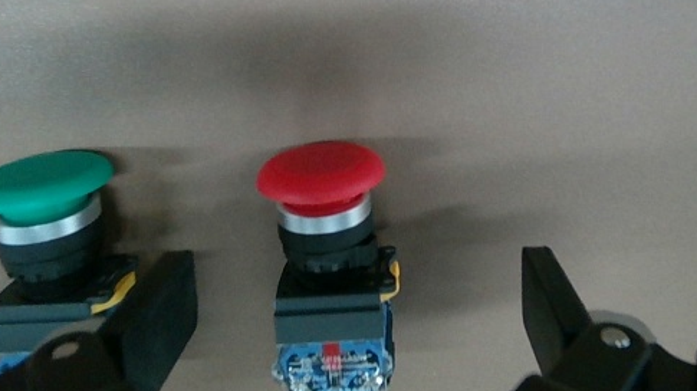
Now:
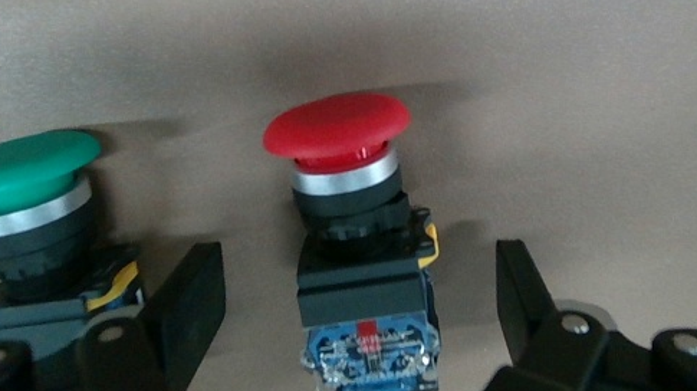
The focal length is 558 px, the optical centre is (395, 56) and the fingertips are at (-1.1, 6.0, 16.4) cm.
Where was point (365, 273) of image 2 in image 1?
[333, 302]
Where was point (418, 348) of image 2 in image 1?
[374, 370]
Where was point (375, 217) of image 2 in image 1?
[347, 256]
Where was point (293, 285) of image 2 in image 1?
[272, 304]
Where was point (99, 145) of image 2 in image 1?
[112, 168]
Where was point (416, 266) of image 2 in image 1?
[378, 300]
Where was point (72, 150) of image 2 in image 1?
[88, 173]
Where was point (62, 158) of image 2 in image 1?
[79, 182]
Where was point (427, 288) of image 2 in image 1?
[387, 317]
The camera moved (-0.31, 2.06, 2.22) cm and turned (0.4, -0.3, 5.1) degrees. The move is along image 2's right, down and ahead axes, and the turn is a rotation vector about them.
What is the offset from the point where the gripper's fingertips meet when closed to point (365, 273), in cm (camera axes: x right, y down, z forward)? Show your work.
In image 1: (333, 302)
Lens distortion: small
Without the rotation = (333, 302) rotated by (-0.4, 0.3, -5.1) degrees = (358, 311)
Shift in y = 311 - 273 = 38 px
Pixels from centre = 311 - 56 = 255 px
Depth = (focal length * move down - pixels from centre * move ahead) / shift = (558 * 2.06 - 255 * 2.22) / 38 = (1149.48 - 566.1) / 38 = 583.38 / 38 = 15.4 cm
Right of the camera = (x - centre x) * depth / focal length = (365 - 395) * 15.4 / 558 = -0.8 cm
Down from the camera = (y - centre y) * depth / focal length = (273 - 56) * 15.4 / 558 = 6.0 cm
From the fingertips = (right, down, depth) - fingertips = (-0.8, 6.0, 15.4) - (-1.1, 6.0, 16.4) = (0.3, 0.0, -1.0) cm
Is that point where the fingertips would close? yes
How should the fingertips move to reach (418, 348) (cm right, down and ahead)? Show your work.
In image 1: (374, 370)
Lens distortion: small
Without the rotation = (374, 370) rotated by (-0.4, 0.3, -5.1) degrees = (405, 376)
Shift in y = 376 - 348 = 28 px
Pixels from centre = 376 - 56 = 320 px
Depth = (focal length * move down - pixels from centre * move ahead) / shift = (558 * 2.06 - 320 * 2.22) / 28 = (1149.48 - 710.4) / 28 = 439.08 / 28 = 15.7 cm
Right of the camera = (x - centre x) * depth / focal length = (418 - 395) * 15.7 / 558 = 0.6 cm
Down from the camera = (y - centre y) * depth / focal length = (348 - 56) * 15.7 / 558 = 8.2 cm
From the fingertips = (right, down, depth) - fingertips = (0.6, 8.2, 15.7) - (-1.1, 6.0, 16.4) = (1.7, 2.2, -0.7) cm
Is that point where the fingertips would close? no
